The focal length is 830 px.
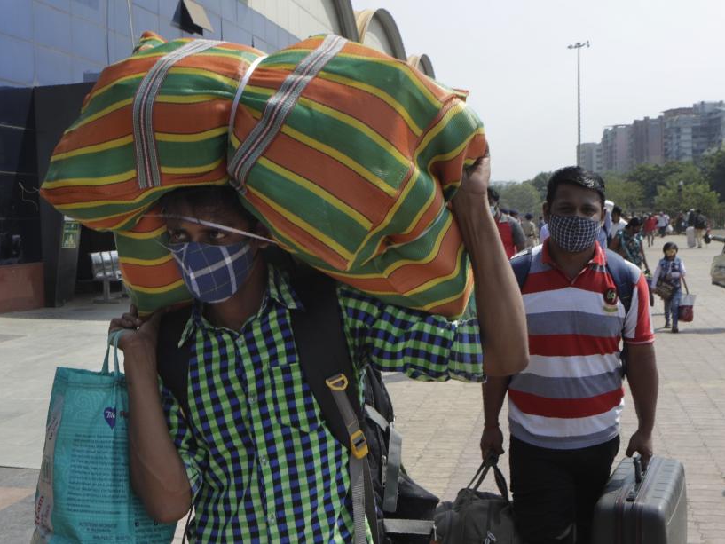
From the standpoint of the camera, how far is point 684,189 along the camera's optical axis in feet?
227

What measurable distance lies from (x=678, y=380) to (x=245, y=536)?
7.58m

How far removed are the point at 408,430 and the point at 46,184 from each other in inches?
209

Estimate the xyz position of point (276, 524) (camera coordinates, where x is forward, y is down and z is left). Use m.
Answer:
(1.67, 0.51, 0.17)

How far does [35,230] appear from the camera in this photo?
15247mm

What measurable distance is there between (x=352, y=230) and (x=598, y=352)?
178 cm

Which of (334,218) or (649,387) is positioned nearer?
(334,218)

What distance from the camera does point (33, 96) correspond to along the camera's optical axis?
15.4 m

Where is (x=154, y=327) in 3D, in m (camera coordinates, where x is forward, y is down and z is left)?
(1.85, 0.12, 0.47)

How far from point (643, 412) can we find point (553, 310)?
0.56 m

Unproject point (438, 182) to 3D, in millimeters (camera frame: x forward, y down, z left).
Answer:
(1651, -178, -152)

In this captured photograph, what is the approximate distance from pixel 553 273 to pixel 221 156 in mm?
1876

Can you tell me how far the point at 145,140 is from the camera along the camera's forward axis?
1560 millimetres

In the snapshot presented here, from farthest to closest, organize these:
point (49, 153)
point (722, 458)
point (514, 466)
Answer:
point (49, 153), point (722, 458), point (514, 466)

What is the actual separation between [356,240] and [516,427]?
1.78 meters

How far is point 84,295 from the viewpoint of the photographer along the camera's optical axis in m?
17.2

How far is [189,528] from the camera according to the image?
6.01 ft

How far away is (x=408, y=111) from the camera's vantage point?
61.1 inches

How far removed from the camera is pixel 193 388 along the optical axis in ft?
5.78

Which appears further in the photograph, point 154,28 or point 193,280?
point 154,28

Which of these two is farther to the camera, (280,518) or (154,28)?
(154,28)

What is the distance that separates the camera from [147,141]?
1.56 meters

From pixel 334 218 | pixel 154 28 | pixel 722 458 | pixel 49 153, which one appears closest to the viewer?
pixel 334 218
